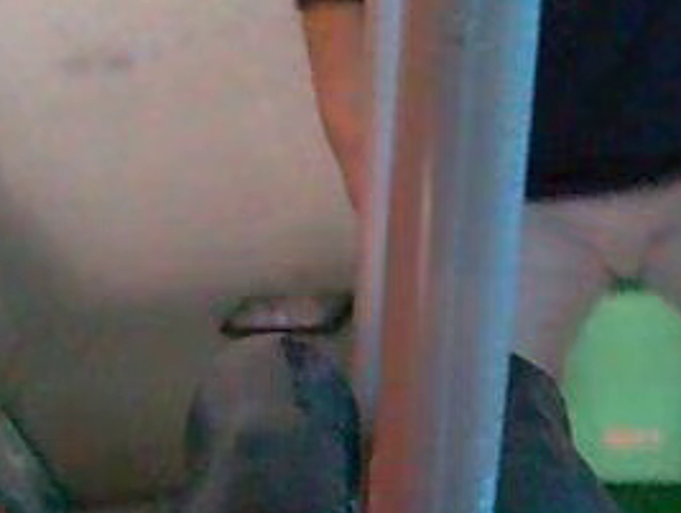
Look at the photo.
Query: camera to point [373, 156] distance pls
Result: 6.1 cm
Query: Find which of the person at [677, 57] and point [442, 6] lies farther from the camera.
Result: the person at [677, 57]
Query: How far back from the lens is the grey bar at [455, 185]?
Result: 5.8 cm
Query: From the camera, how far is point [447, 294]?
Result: 5.7 cm
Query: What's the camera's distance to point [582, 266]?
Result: 101.8 cm
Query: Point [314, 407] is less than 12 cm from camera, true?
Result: yes
